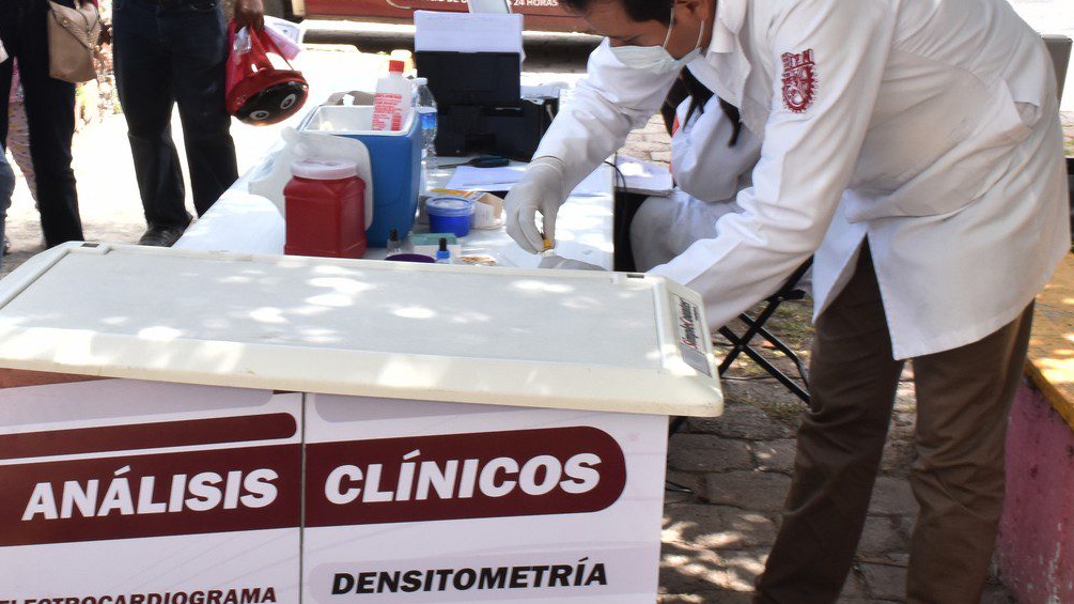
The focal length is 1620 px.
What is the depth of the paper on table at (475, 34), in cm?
435.9
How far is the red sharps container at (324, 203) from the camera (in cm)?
320.9
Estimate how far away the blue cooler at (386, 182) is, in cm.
346.3
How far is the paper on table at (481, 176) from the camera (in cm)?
407.0
